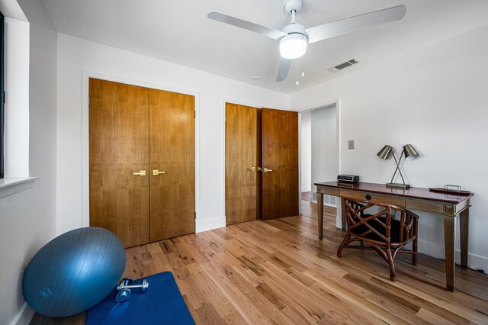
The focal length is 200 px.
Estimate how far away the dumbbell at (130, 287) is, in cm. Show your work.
Edges: (115, 297), (148, 281)
True size ≈ 29.4 cm
Size in the image = √((148 − 115)² + (297 − 281)²) = 37 px
Depth = focal length × true size / size in the image = 200 × 29.4 / 37 = 158.9 cm
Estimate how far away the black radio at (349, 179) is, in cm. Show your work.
Edges: (337, 178), (359, 179)
True size ≈ 33.6 cm
Size in the image = √((359 − 337)² + (179 − 178)²) = 22 px
Depth = focal length × true size / size in the image = 200 × 33.6 / 22 = 305.5 cm
